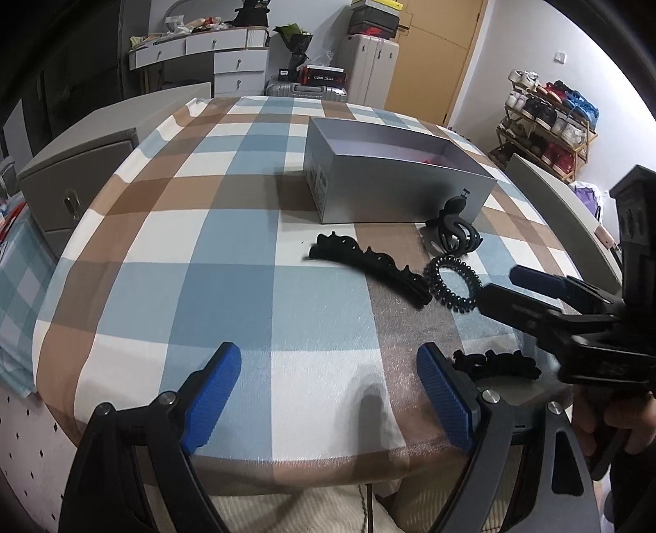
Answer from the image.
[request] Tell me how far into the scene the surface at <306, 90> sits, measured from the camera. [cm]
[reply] Roughly 111.3 cm
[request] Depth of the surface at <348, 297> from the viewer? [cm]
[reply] Roughly 16.5 cm
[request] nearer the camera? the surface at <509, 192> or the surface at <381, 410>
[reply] The surface at <381, 410>
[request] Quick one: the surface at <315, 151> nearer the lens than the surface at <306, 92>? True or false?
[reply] True
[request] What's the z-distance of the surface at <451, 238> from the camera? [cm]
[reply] Roughly 20.2 cm
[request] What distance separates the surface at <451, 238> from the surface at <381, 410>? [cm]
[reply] Roughly 15.5 cm
